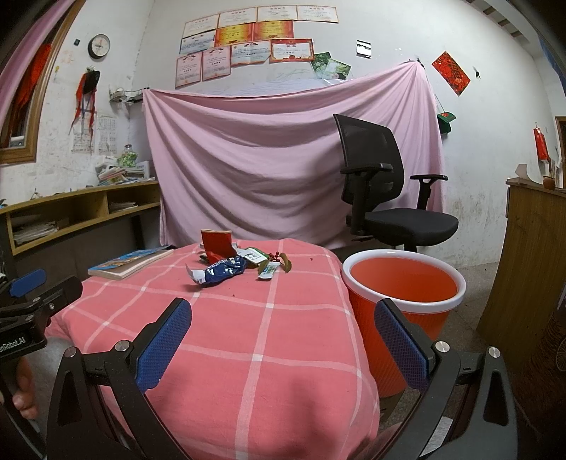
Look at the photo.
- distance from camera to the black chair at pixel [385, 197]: 109.9cm
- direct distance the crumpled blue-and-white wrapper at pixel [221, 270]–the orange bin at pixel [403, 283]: 44.8cm
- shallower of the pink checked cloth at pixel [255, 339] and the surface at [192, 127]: The pink checked cloth at pixel [255, 339]
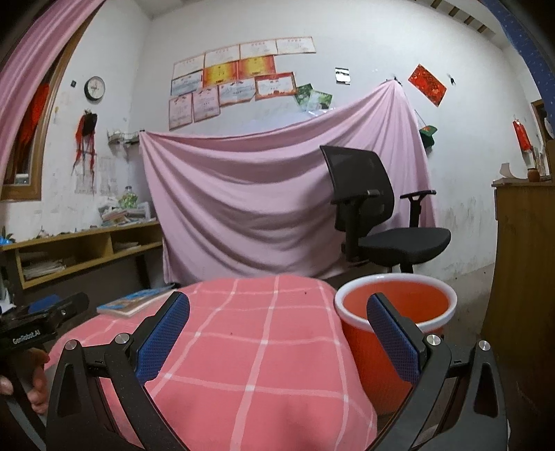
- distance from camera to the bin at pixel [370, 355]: 32.0cm
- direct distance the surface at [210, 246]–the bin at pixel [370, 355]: 110.2cm
